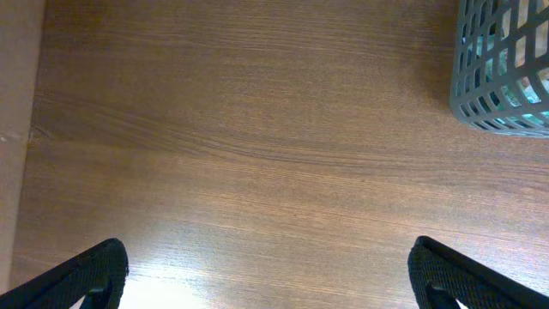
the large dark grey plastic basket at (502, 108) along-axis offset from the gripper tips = 18.0 cm
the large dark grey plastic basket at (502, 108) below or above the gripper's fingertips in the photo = Above
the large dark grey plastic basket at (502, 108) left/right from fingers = Right: 21.1 cm
